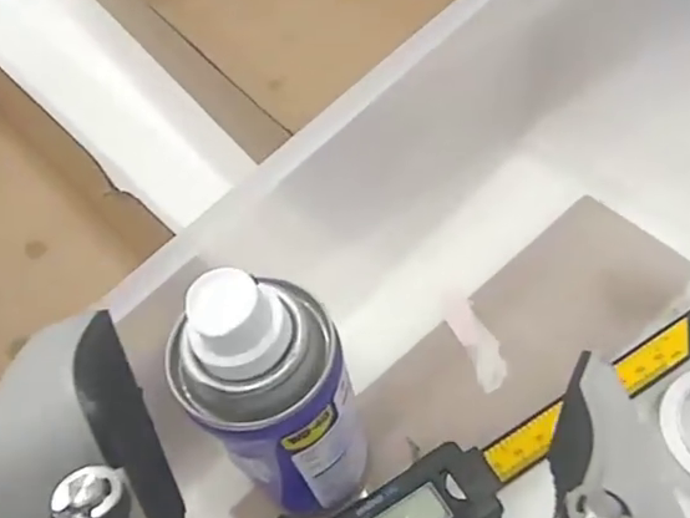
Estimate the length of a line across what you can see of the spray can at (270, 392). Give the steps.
True size ≈ 4.1 cm
Endpoints: (221, 441), (336, 329)
Size in pixels = √((336 − 221)² + (441 − 329)²) = 161 px
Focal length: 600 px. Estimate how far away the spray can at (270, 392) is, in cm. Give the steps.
Distance from the camera = focal length × true size / size in pixels = 600 × 4.1 / 161 = 15.3 cm
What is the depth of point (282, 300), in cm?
14.8
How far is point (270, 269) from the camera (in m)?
0.22
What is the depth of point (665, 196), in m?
0.28
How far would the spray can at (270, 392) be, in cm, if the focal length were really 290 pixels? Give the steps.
Distance from the camera = focal length × true size / size in pixels = 290 × 4.1 / 161 = 7.4 cm
